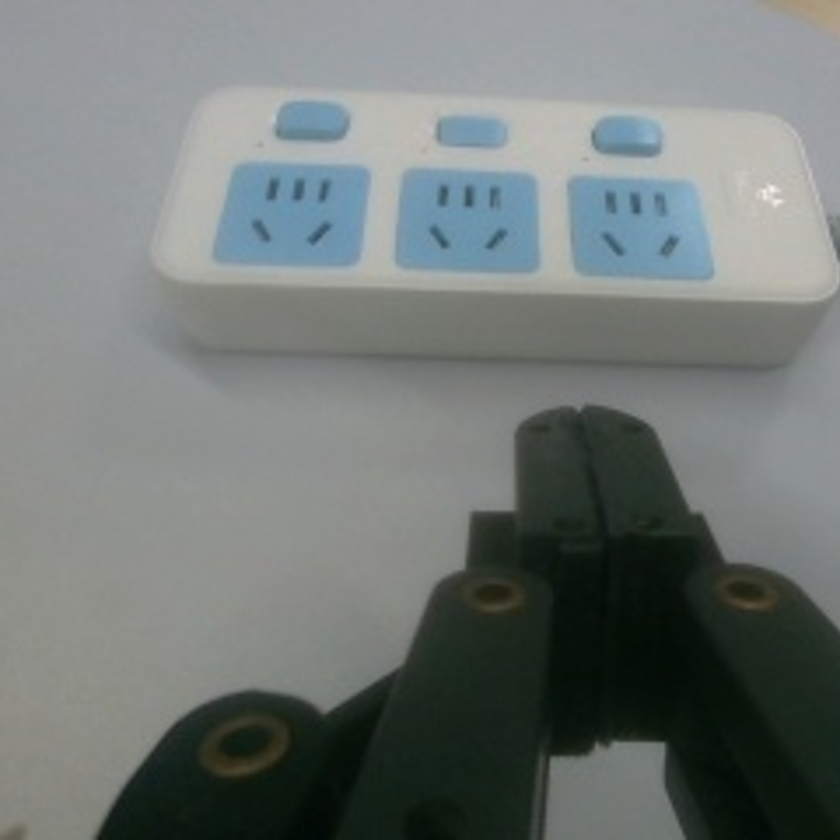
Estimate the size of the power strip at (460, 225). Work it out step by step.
Real size: about 16.4 cm
Edge pixels: (163, 215), (828, 239)
Size in the image = sqrt((828 - 163)^2 + (239 - 215)^2) = 665 px
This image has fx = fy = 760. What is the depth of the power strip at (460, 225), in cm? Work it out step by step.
Distance from the camera = focal length * real size / size in the image = 760 * 16.4 / 665 = 18.7 cm
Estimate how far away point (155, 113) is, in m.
0.243
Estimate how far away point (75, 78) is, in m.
0.249
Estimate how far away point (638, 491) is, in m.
0.086
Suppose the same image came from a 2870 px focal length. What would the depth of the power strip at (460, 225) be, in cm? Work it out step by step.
Distance from the camera = focal length * real size / size in the image = 2870 * 16.4 / 665 = 70.8 cm
